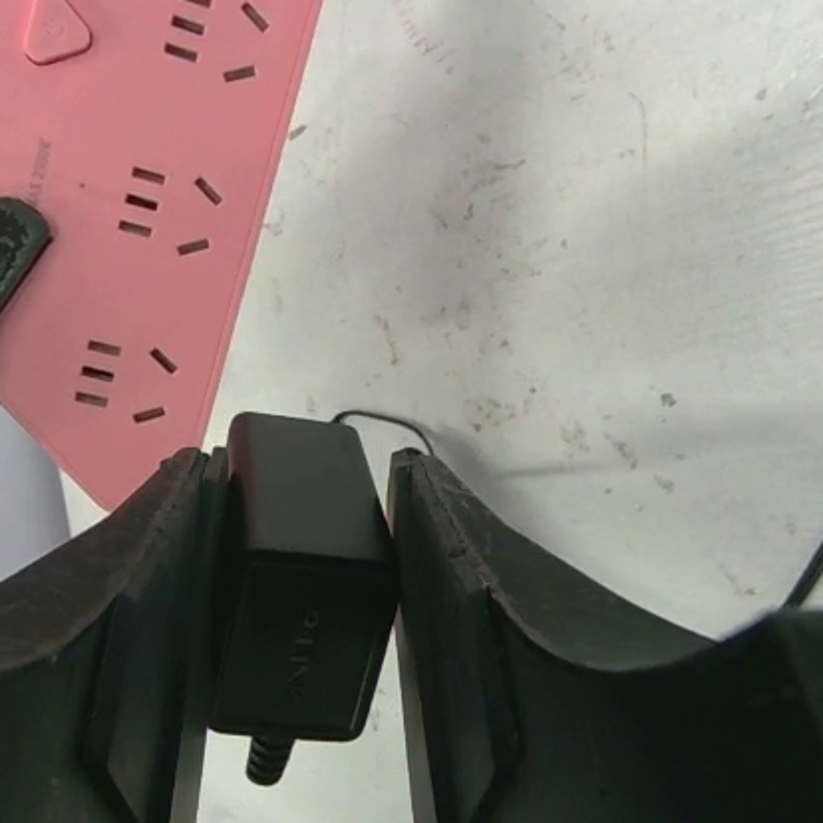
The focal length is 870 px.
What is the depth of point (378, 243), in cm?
30.9
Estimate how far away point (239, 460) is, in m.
0.15
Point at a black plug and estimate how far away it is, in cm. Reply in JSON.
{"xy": [311, 551], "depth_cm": 12.2}
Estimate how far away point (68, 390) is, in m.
0.21
